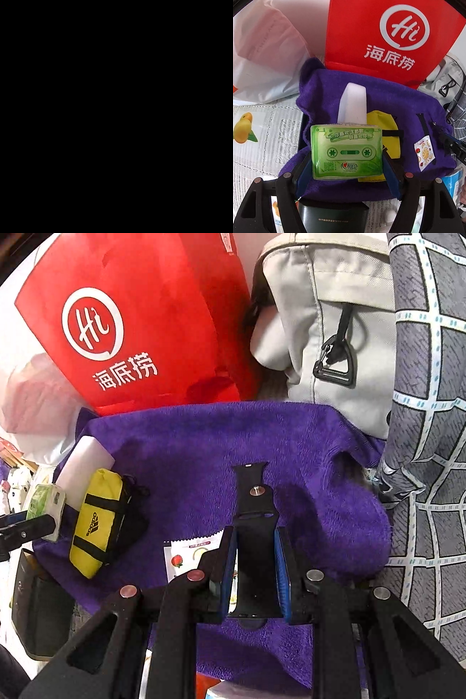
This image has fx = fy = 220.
> How far from the black watch strap at pixel [256, 499] is the grey backpack at pixel [333, 322]? Report lengths in cm. Roughly is fine. Leave out the unit.
14
> Tell me the distance from the viewpoint to the spot at pixel [217, 615]. Report lengths in cm. Roughly is fine. Leave out the unit.
6
> Q: distance between the spot at pixel [116, 317] and the spot at pixel [256, 602]? Report lengths in cm. Roughly is fine. Leave out the unit.
23
